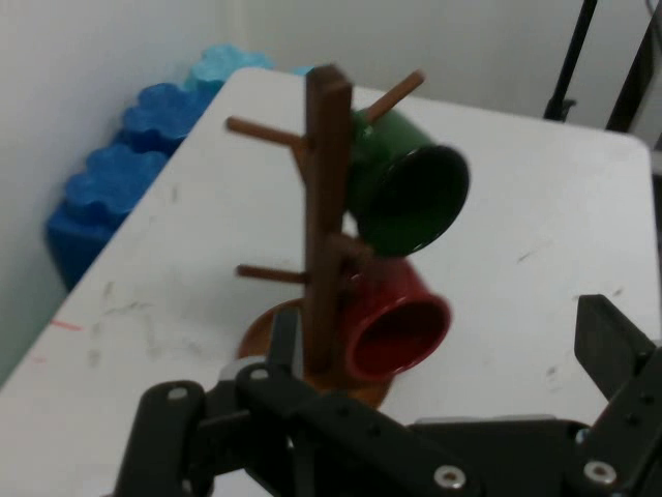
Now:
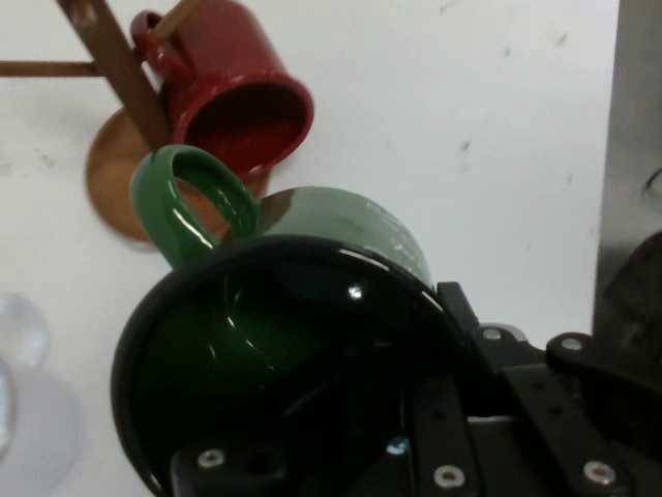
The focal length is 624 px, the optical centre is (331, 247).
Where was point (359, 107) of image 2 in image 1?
[461, 330]
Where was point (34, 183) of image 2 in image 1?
[182, 368]
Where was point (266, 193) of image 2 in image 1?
[388, 394]
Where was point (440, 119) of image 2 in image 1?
[529, 347]
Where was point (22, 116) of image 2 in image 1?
[173, 310]
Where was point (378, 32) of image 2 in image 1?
[470, 274]
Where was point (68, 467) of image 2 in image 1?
out of view
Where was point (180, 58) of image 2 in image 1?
[363, 278]
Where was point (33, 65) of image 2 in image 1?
[269, 272]
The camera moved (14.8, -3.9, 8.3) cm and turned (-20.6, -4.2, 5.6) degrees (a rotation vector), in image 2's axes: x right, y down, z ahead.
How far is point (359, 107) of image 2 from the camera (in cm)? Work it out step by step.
Match in image 1: (461, 330)
Lens distortion: small
Corrected for the turn = (461, 330) rotated by (20.6, 4.2, -5.6) degrees = (510, 86)
Disparity in x = 510 - 359 = 151 px
Pixels from centre = 510 - 331 = 179 px
Depth = (focal length × move right - pixels from centre × move ahead) / disparity = (624 × 14.8 - 179 × 8.3) / 151 = (9235.2 - 1485.7) / 151 = 7749.5 / 151 = 51.3 cm
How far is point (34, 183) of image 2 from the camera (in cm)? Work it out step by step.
Match in image 1: (182, 368)
Lens distortion: small
Corrected for the turn = (182, 368) rotated by (20.6, 4.2, -5.6) degrees = (232, 153)
Disparity in x = 232 - 34 = 198 px
Pixels from centre = 232 - 331 = -99 px
Depth = (focal length × move right - pixels from centre × move ahead) / disparity = (624 × 14.8 - (-99) × 8.3) / 198 = (9235.2 - (-821.7)) / 198 = 10056.9 / 198 = 50.8 cm
